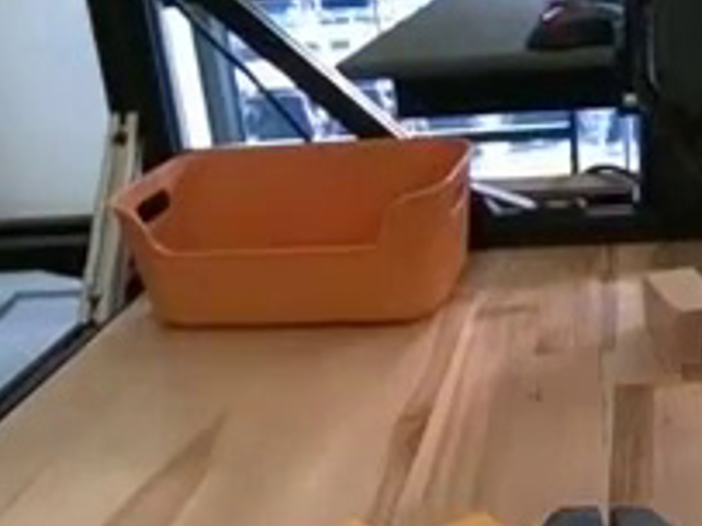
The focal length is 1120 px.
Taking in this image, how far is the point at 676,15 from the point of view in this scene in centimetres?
40.4

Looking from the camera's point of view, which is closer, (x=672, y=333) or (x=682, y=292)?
(x=672, y=333)

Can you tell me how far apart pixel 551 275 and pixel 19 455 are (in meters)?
0.324

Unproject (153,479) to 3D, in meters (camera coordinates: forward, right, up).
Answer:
(0.509, -0.086, -0.097)

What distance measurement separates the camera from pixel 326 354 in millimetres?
622

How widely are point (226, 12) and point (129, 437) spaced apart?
0.316 meters

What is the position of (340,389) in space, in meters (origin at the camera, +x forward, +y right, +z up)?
(0.575, -0.004, -0.065)

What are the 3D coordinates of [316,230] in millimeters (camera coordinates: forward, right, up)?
(754, -20, 20)

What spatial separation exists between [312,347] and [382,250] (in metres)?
0.066

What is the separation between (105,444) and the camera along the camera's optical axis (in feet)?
1.807

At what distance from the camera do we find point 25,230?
868mm

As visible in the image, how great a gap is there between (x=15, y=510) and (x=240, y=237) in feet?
0.984

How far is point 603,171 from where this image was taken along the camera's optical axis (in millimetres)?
830

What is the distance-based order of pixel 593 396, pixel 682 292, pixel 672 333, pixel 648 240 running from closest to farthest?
pixel 593 396 < pixel 672 333 < pixel 682 292 < pixel 648 240

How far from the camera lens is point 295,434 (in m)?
0.535

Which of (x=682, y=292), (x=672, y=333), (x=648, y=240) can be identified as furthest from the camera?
(x=648, y=240)

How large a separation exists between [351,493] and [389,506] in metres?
0.021

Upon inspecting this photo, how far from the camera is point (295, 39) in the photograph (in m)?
0.762

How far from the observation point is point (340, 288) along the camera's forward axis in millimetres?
642

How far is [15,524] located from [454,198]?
295 millimetres

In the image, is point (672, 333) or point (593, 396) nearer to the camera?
point (593, 396)

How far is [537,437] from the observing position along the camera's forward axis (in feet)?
1.630

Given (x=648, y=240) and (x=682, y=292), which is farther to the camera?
(x=648, y=240)
